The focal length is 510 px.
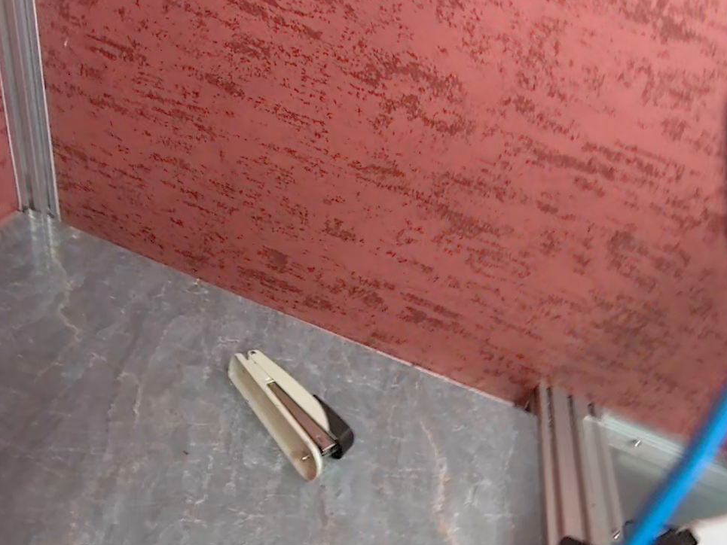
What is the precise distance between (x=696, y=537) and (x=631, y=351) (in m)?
0.320

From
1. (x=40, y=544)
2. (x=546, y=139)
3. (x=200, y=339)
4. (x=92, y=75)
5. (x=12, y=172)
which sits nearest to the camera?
(x=40, y=544)

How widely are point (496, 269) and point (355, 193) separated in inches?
7.55

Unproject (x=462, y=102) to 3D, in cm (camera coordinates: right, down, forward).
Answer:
(10.2, -16.3, 54.0)

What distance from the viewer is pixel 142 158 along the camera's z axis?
26.08 inches

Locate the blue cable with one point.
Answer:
(702, 448)

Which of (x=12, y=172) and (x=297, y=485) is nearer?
(x=297, y=485)

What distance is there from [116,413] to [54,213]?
1.235ft

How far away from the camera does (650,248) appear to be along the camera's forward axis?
1.850 feet

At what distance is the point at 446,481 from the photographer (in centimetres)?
52.2

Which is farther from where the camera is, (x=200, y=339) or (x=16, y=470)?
(x=200, y=339)

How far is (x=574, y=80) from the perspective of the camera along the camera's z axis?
0.506 m

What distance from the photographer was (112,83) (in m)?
0.624

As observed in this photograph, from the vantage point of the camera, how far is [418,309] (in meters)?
0.671

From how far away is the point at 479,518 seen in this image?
49.8cm

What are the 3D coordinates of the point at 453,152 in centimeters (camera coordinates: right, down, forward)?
(9.8, -12.1, 56.6)

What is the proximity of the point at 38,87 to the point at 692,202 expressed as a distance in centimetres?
75.6

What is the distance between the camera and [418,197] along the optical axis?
599 millimetres
